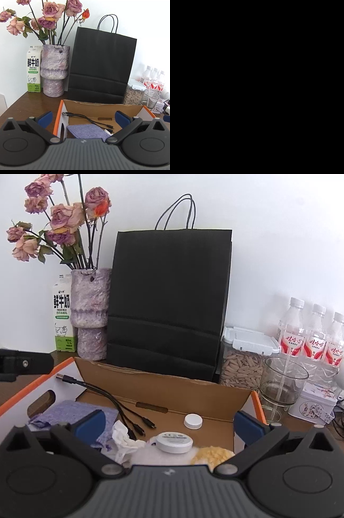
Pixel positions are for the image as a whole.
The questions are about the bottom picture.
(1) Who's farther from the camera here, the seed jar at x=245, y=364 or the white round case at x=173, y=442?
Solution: the seed jar
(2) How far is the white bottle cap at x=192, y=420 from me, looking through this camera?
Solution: 30.2 cm
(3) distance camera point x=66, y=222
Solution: 30.7 cm
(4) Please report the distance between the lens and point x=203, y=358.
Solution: 38.9 cm
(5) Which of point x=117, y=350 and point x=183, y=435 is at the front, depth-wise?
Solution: point x=183, y=435
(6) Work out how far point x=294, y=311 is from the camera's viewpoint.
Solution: 36.8 cm
